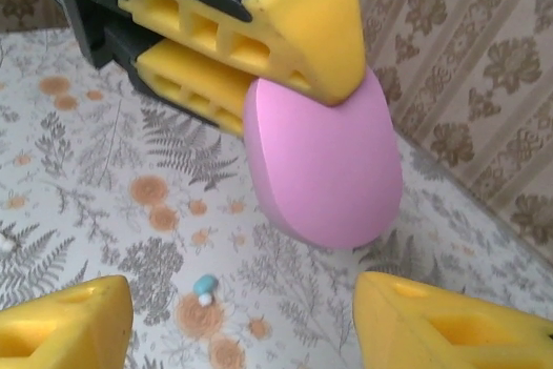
Question: Which way and how far, on each of its three axes, should the hand travel to reach the pink case @ (325, 166)? (in cm) Positive means right and down and forward.
Answer: [+2.2, -1.9, +2.5]

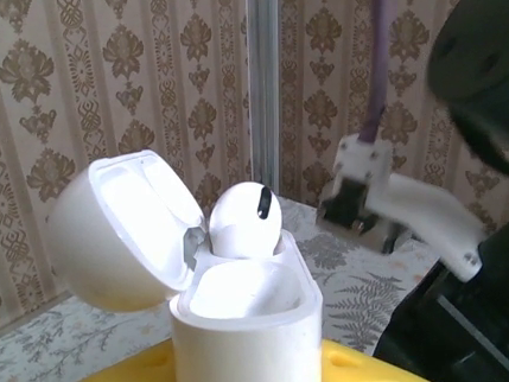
Question: Which way and how far, on each of its three axes, should the hand travel to reach the lid @ (126, 223)? (in cm) Count right and down and forward as positive.
Answer: [-1.6, -4.3, -1.8]

